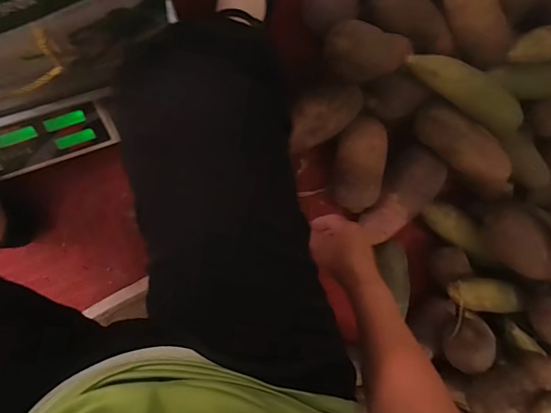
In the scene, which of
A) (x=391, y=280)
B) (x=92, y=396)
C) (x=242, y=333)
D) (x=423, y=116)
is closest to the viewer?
(x=92, y=396)

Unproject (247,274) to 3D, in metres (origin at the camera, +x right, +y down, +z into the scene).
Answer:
(-0.028, 0.064, 0.385)

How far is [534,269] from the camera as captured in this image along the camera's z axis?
685 mm

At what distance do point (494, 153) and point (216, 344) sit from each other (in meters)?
0.50

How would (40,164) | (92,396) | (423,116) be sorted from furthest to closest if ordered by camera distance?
(423,116)
(40,164)
(92,396)

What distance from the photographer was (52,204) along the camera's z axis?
0.62 meters

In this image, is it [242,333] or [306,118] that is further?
[306,118]

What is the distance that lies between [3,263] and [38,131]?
0.23 metres

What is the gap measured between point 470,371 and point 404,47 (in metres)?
0.53

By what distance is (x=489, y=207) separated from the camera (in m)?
0.70

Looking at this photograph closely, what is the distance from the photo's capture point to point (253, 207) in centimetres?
39.3

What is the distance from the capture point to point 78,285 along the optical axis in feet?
2.13

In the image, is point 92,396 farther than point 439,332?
No

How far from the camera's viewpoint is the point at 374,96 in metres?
0.65

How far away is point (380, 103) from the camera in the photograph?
2.127ft

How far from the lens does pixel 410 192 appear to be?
67.6cm

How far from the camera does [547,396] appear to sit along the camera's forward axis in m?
0.69

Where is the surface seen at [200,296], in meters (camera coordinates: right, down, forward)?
(-0.071, 0.083, 0.375)

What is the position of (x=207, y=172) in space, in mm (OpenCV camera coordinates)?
(-68, -34, 390)

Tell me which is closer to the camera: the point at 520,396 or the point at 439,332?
the point at 520,396

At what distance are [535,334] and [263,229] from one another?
2.061ft

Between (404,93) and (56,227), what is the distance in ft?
1.96

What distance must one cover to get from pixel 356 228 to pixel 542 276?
0.36m
